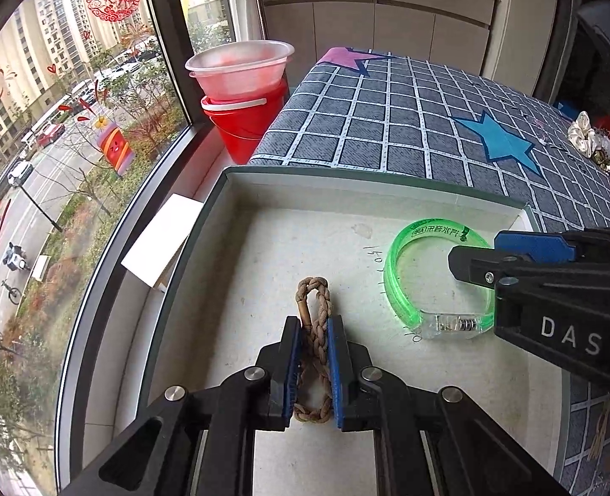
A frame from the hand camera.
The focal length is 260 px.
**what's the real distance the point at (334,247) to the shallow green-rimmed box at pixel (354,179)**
About 4.3 cm

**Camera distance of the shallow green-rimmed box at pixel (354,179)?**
About 15.0 cm

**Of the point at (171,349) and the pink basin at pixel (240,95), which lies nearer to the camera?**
The point at (171,349)

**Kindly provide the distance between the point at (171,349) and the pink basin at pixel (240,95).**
About 89.2 cm

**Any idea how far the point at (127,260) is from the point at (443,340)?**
About 77.8 cm

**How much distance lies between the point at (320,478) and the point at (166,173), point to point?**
About 97.3 cm

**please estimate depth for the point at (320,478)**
About 8.7 cm

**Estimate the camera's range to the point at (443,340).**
About 11.8 cm

